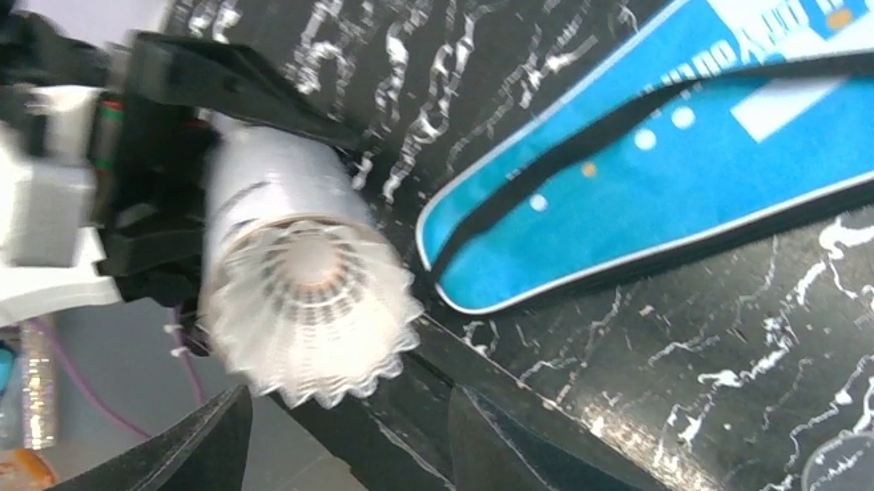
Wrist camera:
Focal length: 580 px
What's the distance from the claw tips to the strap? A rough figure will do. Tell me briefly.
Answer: Distance is 36 cm.
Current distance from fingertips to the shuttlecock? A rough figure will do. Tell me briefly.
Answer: Around 6 cm to the shuttlecock.
